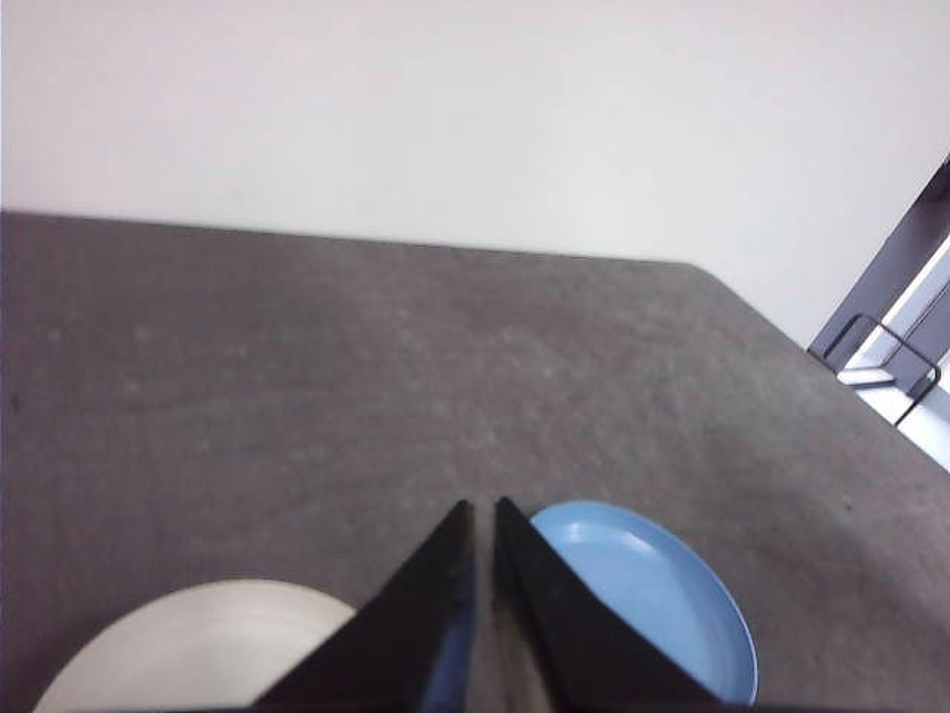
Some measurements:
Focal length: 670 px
How far forward until the jaws are level with the white plate at (210,645)? Roughly is fine. The white plate at (210,645): 0.21 m.
Where is the white plate at (210,645) left-right relative to the gripper fingers, and how far? Roughly is fine. 0.16 m left, approximately.
